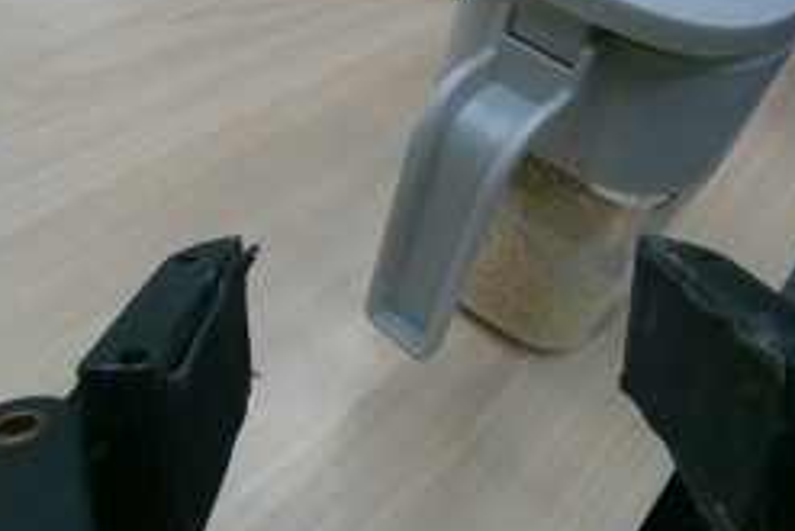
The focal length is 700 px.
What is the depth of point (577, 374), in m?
0.21
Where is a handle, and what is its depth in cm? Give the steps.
Location: (513, 88)
Endpoints: (409, 144), (501, 197)
Size in pixels = √((501 − 409)² + (197 − 144)²) = 106 px
Physical size ≈ 2.3 cm
Distance = focal length × physical size ÷ size in pixels = 700 × 2.3 ÷ 106 = 15.2 cm
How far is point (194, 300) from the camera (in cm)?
8.3
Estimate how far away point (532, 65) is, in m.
0.14
